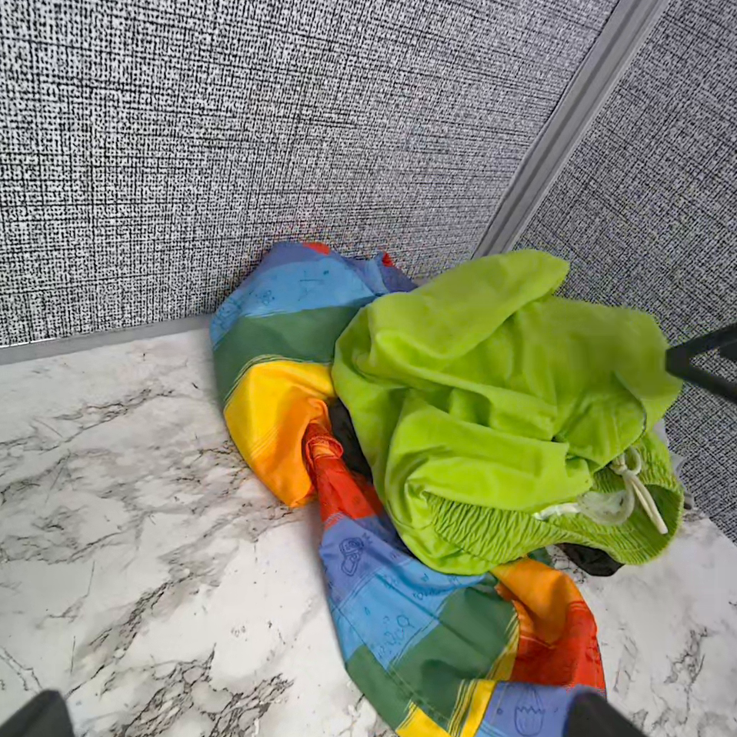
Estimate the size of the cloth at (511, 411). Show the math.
Real size ≈ 25.7 cm
Opposite edges: (353, 422), (673, 400)
Size in the image = sqrt((673 - 353)^2 + (422 - 400)^2) = 321 px
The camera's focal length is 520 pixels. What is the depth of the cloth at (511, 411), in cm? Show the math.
Depth = focal length * real size / size in the image = 520 * 25.7 / 321 = 41.6 cm
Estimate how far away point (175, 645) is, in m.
0.339
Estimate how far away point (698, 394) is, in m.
0.664
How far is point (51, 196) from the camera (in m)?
0.411
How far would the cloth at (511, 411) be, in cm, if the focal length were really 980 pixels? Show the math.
Depth = focal length * real size / size in the image = 980 * 25.7 / 321 = 78.5 cm
